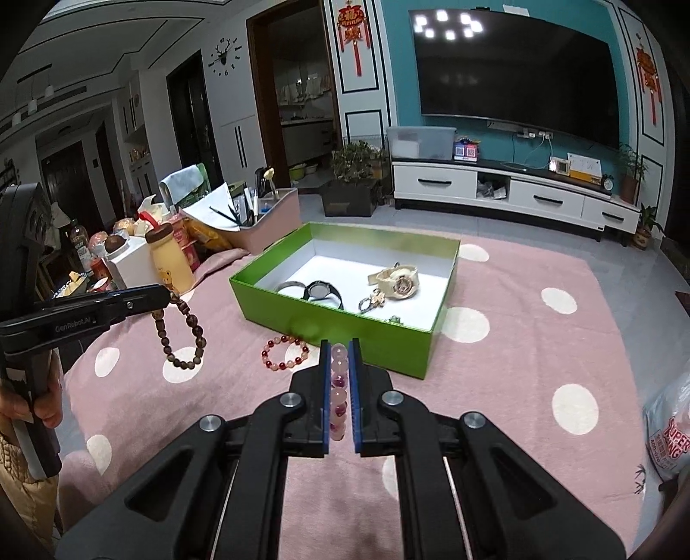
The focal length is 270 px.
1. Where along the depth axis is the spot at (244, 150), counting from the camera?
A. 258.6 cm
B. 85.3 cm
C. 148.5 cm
A
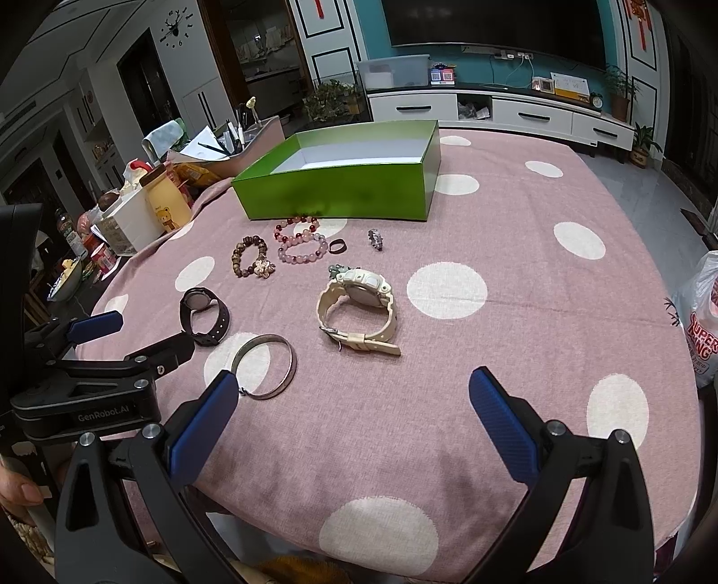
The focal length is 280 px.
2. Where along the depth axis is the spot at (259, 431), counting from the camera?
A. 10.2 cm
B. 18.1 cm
B
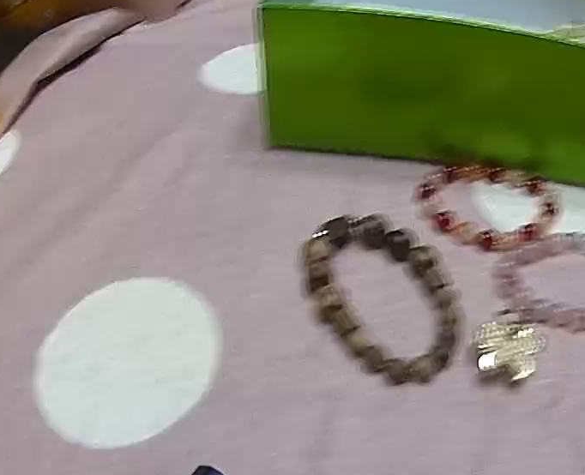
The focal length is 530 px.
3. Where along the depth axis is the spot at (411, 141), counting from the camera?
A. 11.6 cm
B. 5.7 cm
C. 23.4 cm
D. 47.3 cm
C
